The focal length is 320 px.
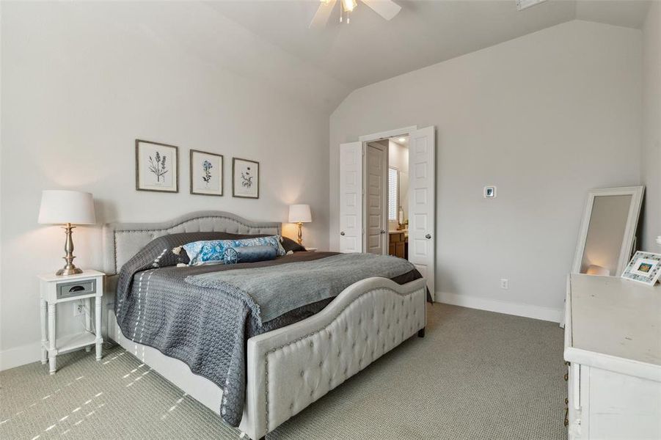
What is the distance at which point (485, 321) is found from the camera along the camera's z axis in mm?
3385

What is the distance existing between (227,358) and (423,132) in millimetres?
3605

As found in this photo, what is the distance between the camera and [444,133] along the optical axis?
4105mm

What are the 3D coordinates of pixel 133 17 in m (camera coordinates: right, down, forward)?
(-1.77, -1.81, 2.85)

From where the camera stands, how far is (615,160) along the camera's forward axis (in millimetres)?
3074

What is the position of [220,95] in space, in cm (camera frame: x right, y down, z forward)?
(-126, -143, 365)

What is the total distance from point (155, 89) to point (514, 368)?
12.9ft

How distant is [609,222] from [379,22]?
9.64 ft

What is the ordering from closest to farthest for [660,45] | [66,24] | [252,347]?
[252,347] → [660,45] → [66,24]

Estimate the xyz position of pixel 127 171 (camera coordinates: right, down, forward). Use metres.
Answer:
(-1.87, -0.44, 2.92)

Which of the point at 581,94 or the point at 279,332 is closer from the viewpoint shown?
the point at 279,332

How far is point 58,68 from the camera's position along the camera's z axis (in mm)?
2523

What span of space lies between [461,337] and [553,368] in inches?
29.3

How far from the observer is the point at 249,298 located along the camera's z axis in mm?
1555

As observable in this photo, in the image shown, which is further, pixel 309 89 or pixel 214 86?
pixel 309 89

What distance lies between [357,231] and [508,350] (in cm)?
257

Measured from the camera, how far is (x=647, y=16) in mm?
2617

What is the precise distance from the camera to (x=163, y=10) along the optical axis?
113 inches

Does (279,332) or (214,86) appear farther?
(214,86)

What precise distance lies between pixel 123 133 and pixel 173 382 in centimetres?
222

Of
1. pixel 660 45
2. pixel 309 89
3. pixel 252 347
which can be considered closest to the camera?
pixel 252 347

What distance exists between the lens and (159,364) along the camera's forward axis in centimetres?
206

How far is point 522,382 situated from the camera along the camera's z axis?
2.13 m
